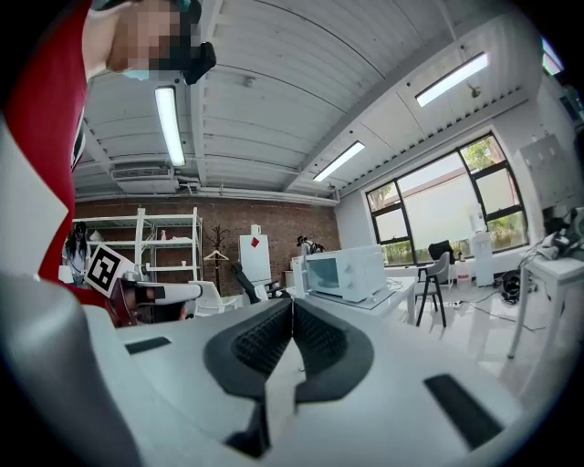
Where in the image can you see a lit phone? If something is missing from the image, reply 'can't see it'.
can't see it
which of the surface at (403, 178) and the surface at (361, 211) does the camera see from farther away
The surface at (361, 211).
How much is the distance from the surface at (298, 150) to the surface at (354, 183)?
About 2.04 meters.
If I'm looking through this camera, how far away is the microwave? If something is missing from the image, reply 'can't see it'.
About 0.60 meters.
